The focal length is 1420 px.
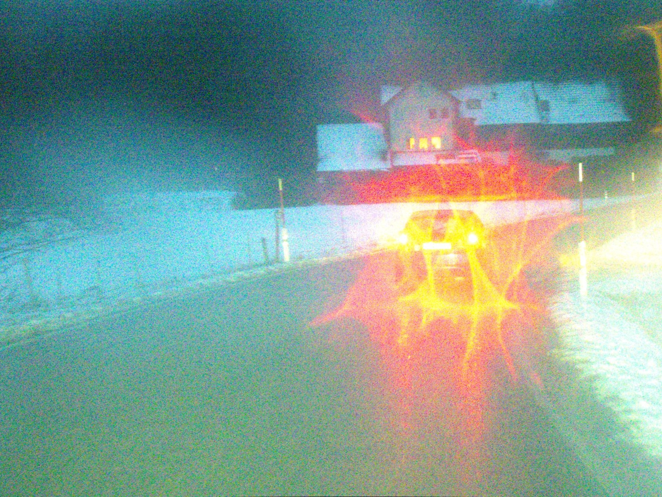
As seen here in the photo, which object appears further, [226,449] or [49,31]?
[49,31]

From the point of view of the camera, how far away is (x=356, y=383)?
13050 millimetres

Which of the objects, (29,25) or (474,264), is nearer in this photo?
(474,264)

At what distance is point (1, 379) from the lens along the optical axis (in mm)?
13142

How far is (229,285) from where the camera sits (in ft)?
92.4

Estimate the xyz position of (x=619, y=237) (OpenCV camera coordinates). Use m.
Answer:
(4.85, -0.19, 23.82)

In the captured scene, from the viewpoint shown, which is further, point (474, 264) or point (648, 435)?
point (474, 264)

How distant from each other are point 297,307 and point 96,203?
55.0ft

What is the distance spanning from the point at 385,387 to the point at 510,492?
4.76m

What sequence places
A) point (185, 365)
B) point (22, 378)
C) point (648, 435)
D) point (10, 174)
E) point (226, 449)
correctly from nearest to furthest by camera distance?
point (226, 449) < point (648, 435) < point (22, 378) < point (185, 365) < point (10, 174)

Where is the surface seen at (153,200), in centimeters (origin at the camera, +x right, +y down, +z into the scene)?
(-472, -127, 3765)

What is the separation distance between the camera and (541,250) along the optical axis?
79.3 feet

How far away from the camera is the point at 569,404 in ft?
39.1

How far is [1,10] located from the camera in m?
37.8

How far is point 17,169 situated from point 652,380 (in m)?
23.8

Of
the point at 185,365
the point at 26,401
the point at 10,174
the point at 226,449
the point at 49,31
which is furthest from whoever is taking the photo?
the point at 49,31

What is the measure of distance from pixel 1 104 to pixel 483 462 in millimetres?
27722

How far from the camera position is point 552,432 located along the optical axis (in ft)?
33.4

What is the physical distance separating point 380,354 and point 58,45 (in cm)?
2471

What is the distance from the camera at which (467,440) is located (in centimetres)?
1000

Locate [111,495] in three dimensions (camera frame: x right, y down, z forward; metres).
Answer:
(-1.21, 1.35, 7.84)

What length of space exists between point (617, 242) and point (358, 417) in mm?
13780

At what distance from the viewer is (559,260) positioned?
2397cm
